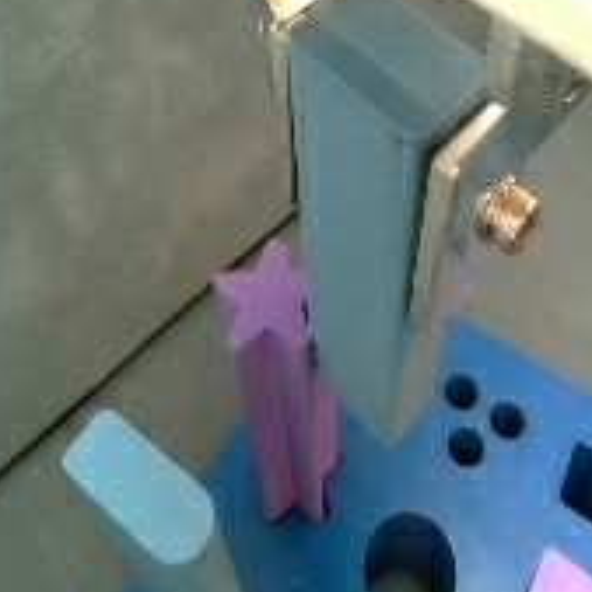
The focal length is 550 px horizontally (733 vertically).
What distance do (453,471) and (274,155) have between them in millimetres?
249

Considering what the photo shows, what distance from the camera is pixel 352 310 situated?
0.538ft

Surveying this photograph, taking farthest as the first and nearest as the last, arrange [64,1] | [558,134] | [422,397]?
[558,134], [64,1], [422,397]

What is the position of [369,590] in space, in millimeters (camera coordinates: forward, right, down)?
(286, 40, 119)

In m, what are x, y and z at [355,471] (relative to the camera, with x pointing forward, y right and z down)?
(0.275, 0.031, 0.067)

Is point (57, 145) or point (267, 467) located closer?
point (267, 467)

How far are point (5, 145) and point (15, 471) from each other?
15.2cm

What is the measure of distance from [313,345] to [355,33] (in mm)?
88

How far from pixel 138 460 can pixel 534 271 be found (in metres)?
0.332

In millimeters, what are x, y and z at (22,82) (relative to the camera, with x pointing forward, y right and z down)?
(362, -170, -100)

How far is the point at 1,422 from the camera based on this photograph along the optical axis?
34.7 cm

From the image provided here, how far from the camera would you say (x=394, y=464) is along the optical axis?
27.4 cm

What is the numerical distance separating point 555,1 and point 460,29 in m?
0.516

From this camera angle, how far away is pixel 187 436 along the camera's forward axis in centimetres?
35.4

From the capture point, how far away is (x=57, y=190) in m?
0.368

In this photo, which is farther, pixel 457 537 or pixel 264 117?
pixel 264 117

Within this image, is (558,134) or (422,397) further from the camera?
(558,134)

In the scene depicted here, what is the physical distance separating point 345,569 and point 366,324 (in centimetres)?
12.4

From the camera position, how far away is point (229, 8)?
16.97 inches

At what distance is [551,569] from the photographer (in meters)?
0.189

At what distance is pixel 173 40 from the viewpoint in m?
0.409

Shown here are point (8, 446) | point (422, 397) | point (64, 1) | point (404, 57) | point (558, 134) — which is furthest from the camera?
point (558, 134)

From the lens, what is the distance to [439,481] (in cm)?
26.7
